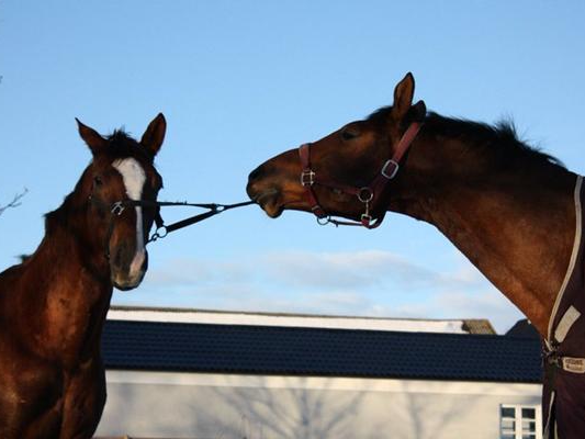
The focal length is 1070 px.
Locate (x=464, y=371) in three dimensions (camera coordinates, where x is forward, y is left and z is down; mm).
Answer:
(37849, -6084, 5368)

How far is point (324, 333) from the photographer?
3867 centimetres

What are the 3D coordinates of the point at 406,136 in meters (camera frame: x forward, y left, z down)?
(5.84, -0.62, -0.45)

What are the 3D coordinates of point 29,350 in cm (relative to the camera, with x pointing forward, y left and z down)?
(842, 208, 104)

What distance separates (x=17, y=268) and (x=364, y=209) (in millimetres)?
4255

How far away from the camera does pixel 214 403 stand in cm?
3547

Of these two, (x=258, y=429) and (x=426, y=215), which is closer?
(x=426, y=215)

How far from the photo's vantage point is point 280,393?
1426 inches

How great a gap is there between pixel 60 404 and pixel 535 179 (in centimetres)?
442

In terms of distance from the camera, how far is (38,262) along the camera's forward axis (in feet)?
29.0

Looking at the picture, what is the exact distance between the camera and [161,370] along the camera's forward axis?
115 ft

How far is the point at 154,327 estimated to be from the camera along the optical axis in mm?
37044

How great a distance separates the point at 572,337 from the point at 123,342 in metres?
31.5

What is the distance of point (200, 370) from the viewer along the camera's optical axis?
116ft

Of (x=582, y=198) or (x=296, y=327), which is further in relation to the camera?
(x=296, y=327)

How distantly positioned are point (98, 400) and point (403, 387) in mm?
29289

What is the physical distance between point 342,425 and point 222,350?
15.9 feet

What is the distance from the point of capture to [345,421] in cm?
3668

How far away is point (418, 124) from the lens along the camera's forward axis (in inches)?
231

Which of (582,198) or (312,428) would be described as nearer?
(582,198)

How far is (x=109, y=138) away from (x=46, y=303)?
145cm
